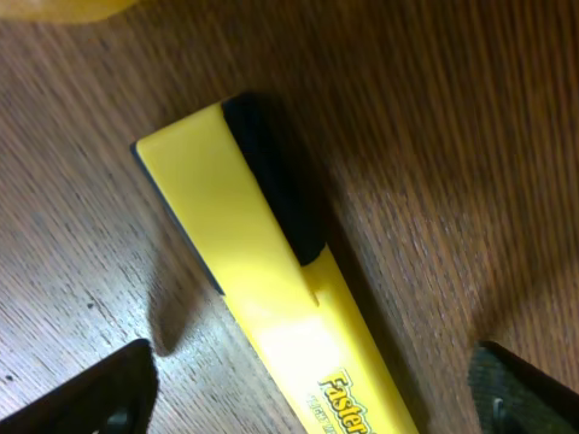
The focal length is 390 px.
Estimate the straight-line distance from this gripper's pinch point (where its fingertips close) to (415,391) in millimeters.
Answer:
34

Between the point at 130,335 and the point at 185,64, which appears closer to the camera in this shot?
the point at 185,64

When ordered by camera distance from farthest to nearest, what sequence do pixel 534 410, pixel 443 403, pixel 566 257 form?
pixel 443 403 → pixel 566 257 → pixel 534 410

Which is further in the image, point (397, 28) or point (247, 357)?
point (247, 357)

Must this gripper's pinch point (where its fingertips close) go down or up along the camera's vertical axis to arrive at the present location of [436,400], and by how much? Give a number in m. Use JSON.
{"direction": "down", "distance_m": 0.018}

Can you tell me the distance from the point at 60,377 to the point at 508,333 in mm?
119

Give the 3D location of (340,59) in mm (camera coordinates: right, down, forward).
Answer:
(10, -30, 73)

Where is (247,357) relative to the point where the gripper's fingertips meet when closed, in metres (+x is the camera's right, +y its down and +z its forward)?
(-0.017, 0.002, 0.009)

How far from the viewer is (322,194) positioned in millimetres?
84

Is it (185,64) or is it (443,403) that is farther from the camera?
(443,403)

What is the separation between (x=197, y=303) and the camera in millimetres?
97

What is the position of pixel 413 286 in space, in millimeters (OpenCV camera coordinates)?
(30, 17, 93)

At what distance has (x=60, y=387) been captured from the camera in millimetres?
71

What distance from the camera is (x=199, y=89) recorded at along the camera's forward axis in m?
0.076

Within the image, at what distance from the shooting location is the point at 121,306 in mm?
98

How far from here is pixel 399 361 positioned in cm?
10.2

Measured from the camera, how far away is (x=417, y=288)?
0.304ft

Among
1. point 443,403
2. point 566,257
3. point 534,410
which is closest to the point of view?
point 534,410

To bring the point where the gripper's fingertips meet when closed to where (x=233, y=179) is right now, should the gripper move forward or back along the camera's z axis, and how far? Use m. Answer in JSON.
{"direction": "back", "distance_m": 0.028}

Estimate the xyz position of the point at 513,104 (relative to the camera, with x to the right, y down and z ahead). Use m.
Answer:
(0.045, -0.022, 0.075)

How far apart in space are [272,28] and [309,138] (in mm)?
21

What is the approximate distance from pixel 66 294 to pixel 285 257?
0.059 metres

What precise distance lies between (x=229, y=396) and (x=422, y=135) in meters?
0.085

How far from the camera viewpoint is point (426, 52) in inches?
2.81

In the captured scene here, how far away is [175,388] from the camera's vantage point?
4.27 inches

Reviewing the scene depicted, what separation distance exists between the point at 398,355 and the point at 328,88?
0.229 feet
